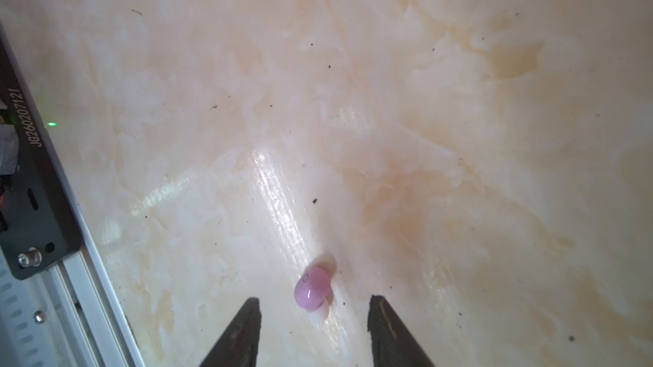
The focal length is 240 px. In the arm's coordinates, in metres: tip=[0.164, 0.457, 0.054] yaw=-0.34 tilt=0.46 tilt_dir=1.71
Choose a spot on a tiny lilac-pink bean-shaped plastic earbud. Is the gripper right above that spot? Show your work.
Tiny lilac-pink bean-shaped plastic earbud: pixel (312, 292)
Where the gripper would land: (328, 271)
Error right in the image ≈ -0.007 m
Error up in the image ≈ -0.007 m
Image right, in the arm's axes = (cos(yaw), sin(yaw)) = (cos(-0.34), sin(-0.34)) = (0.943, -0.333)
Image up, in the arm's axes = (-sin(yaw), cos(yaw)) = (0.333, 0.943)
Move = error right * image right + error up * image up = -0.007 * (0.943, -0.333) + (-0.007) * (0.333, 0.943) = (-0.009, -0.004) m
Goal = tip + move = (0.164, 0.457) + (-0.009, -0.004) = (0.155, 0.453) m
Distance to move = sqrt((-0.009)^2 + (-0.004)^2) = 0.010 m
Lined up (within 0.02 m)? 0.010 < 0.02, so yes
